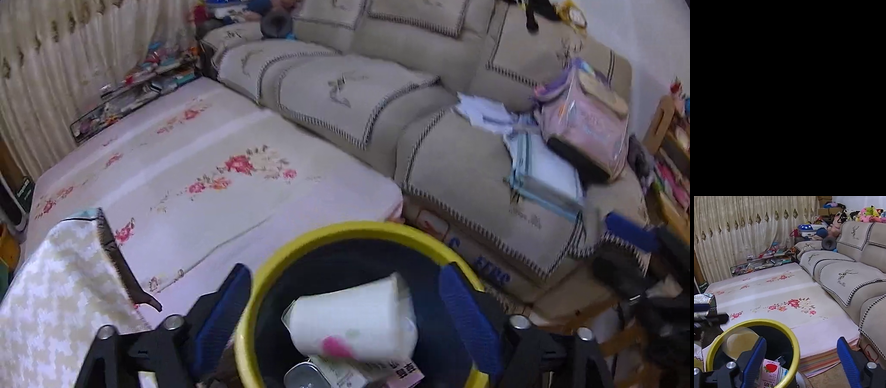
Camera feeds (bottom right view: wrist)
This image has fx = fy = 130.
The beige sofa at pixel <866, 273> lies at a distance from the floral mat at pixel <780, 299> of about 0.9 metres.
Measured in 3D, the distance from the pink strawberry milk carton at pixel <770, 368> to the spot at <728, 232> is 2.8 metres.
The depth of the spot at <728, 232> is 2.3 metres.
